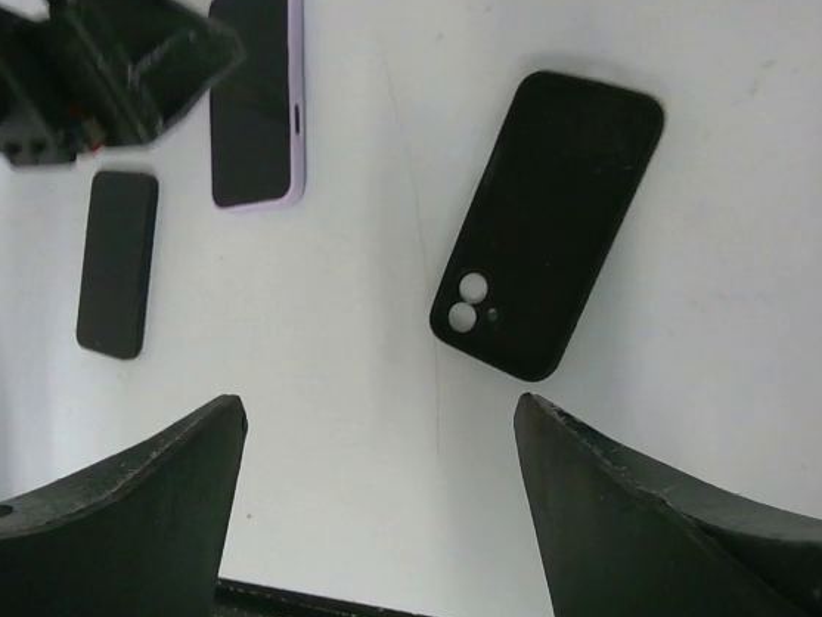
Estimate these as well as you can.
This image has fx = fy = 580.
Grasp planning: width of the case? In cm, please.
Approx. 7.7cm.
How far is the slab from me, looking through this camera? In cm, please.
Approx. 45.7cm.
What size is the case along its longest edge? In cm, please.
Approx. 15.2cm.
How far away from the viewer does the phone sit? In cm, please.
Approx. 38.3cm.
How far does the camera sit from the case? In cm, please.
Approx. 29.8cm.
